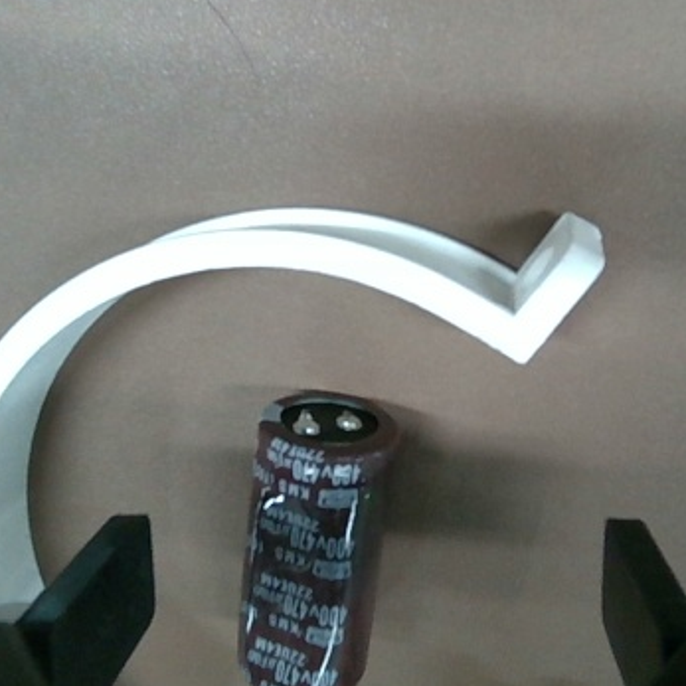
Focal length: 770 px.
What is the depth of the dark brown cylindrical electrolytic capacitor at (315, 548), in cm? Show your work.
Physical size ≈ 2.7 cm
Opposite edges: (250, 539), (379, 558)
Size in pixels = sqrt((379 - 250)^2 + (558 - 539)^2) = 130 px
Distance = focal length * physical size / size in pixels = 770 * 2.7 / 130 = 16.0 cm
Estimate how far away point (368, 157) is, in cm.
16.3
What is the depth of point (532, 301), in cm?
14.1
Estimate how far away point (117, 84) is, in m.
0.165
